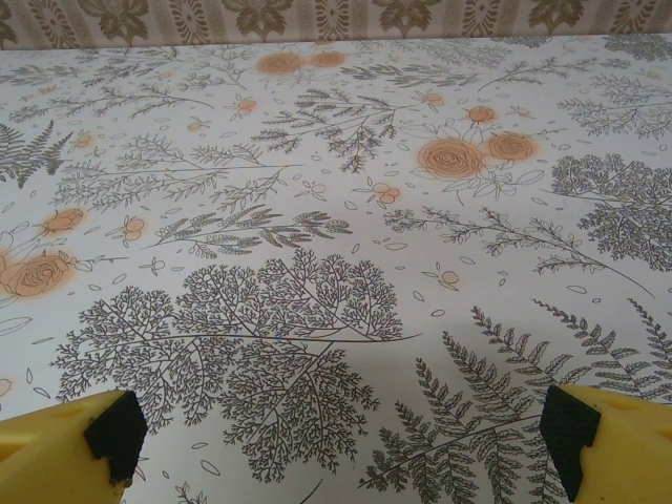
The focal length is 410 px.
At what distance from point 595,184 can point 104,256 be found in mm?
280

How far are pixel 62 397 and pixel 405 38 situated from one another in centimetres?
39.3

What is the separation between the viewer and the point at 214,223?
0.231 m

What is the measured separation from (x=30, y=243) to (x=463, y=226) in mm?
241

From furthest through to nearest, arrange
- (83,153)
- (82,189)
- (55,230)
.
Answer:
(83,153) > (82,189) > (55,230)

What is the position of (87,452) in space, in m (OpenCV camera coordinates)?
(-0.046, 0.037, 0.074)

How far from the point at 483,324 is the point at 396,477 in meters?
0.075

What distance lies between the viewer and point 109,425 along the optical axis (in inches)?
3.19

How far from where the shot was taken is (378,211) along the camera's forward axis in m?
0.231

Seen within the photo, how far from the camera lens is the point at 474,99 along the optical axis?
30.1 centimetres

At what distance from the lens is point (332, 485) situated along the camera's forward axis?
145 millimetres

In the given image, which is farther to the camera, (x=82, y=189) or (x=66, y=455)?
(x=82, y=189)

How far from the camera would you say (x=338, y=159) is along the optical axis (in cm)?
26.3

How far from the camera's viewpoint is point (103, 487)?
0.079 metres

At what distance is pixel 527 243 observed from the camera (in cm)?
21.2

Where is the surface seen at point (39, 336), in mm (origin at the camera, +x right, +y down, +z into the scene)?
(-140, 40, 189)

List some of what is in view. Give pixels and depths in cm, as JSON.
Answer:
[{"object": "back wall", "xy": [315, 19], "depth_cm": 38.7}]
